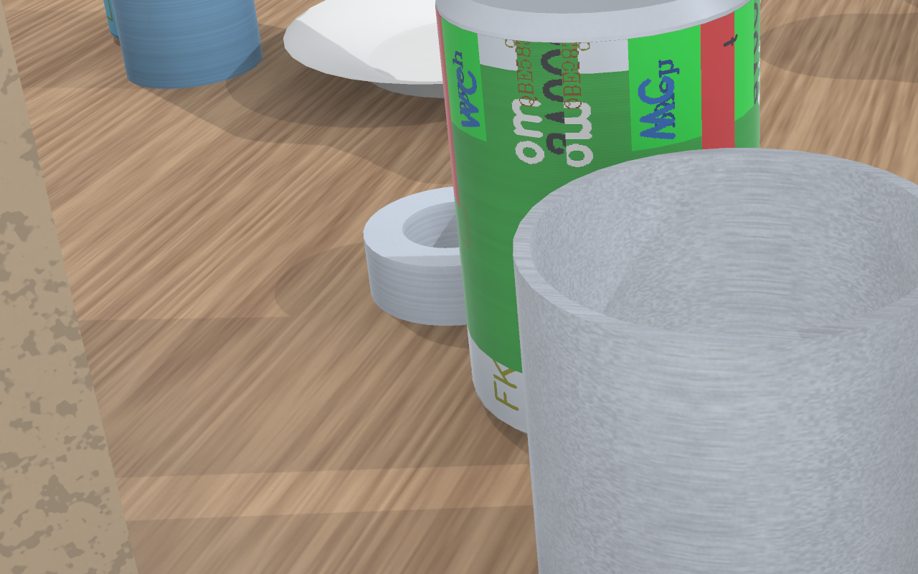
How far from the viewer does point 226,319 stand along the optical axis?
1.435 feet

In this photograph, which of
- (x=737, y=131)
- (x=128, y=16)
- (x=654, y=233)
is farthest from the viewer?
(x=128, y=16)

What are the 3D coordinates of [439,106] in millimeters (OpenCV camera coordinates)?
(-7, -71, 579)

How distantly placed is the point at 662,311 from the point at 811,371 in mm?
80

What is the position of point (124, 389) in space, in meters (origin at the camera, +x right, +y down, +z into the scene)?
(-0.092, 0.028, 0.407)

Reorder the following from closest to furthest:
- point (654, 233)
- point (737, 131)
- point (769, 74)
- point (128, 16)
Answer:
point (654, 233) → point (737, 131) → point (769, 74) → point (128, 16)

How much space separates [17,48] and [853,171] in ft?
1.668

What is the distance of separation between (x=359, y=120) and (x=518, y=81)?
26.2 centimetres

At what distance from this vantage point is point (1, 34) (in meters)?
0.203

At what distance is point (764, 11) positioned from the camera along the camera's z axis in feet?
2.119

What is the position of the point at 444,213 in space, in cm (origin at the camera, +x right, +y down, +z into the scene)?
(-0.4, -2.2, 45.3)

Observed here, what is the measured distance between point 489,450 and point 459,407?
2.2 centimetres

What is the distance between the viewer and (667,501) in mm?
248

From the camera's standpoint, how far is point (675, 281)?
30.9 centimetres

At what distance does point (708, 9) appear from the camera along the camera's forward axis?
0.312m

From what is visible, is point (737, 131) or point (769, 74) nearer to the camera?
point (737, 131)

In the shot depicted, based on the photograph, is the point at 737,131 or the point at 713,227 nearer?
the point at 713,227

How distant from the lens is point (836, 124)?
20.75 inches

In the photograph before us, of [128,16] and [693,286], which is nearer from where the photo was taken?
[693,286]

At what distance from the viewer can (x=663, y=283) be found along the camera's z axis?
309 mm

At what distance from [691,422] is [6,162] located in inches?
4.45

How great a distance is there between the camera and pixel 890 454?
0.808ft

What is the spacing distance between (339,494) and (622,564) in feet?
0.359
